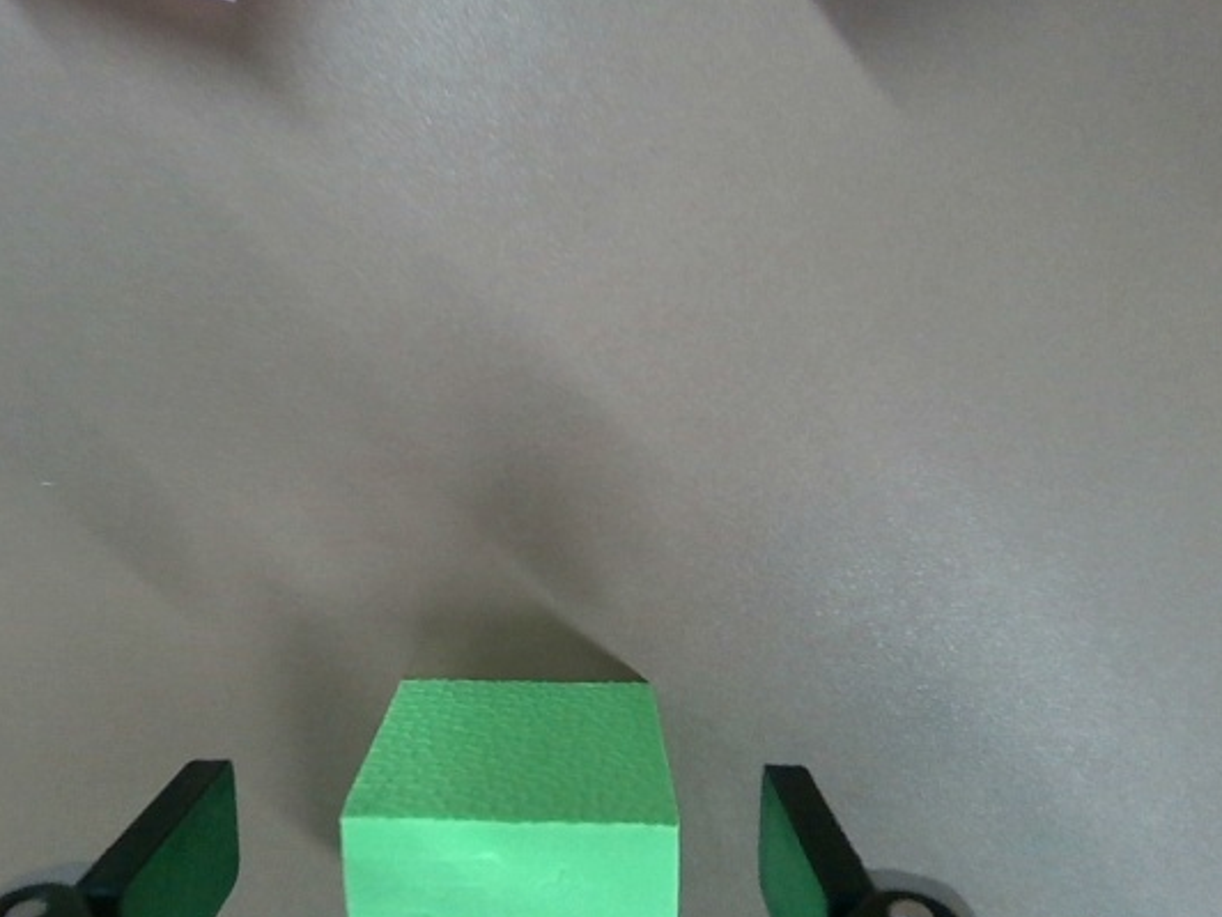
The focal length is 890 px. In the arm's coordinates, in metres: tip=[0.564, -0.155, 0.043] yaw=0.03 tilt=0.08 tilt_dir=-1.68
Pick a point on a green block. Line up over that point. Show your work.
Green block: at (513, 851)
Spot straight below the gripper: (498, 815)
Offset right in the image ~ 0.004 m
Offset up in the image ~ -0.002 m
Image right, in the arm's axes = (cos(yaw), sin(yaw)) = (cos(0.03), sin(0.03)) = (1.000, 0.030)
Image up, in the arm's axes = (-sin(yaw), cos(yaw)) = (-0.030, 1.000)
Move = offset right * image right + offset up * image up = 0.004 * (1.000, 0.030) + (-0.002) * (-0.030, 1.000) = (0.004, -0.002) m
Target = tip + move = (0.564, -0.155) + (0.004, -0.002) = (0.568, -0.157) m
Length of the move = sqrt(0.004**2 + (-0.002)**2) = 0.004 m
Lined up to begin with (within 0.02 m)? 0.004 < 0.02, so yes
